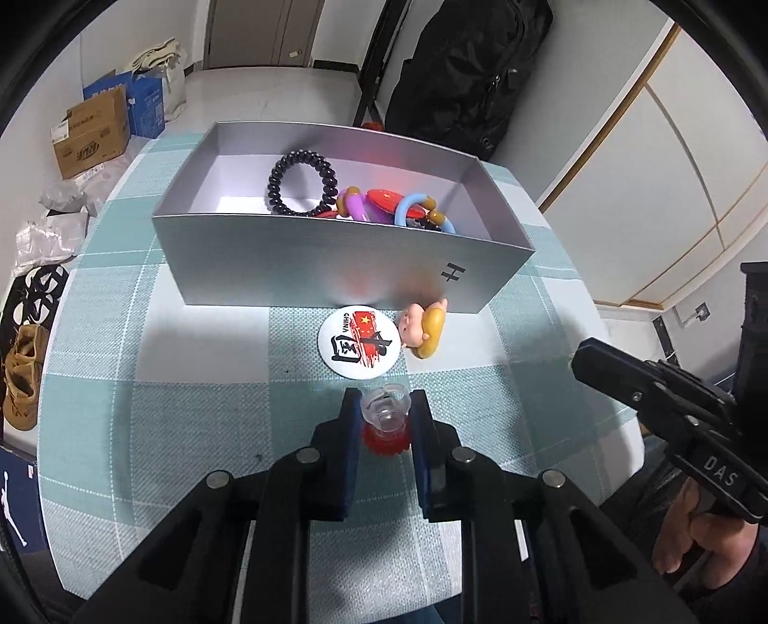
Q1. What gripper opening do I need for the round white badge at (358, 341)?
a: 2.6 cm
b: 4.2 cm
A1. b

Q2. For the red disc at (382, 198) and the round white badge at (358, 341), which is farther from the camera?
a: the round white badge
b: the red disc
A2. b

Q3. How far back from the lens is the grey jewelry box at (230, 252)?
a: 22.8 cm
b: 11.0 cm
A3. b

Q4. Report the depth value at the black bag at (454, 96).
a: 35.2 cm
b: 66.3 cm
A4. a

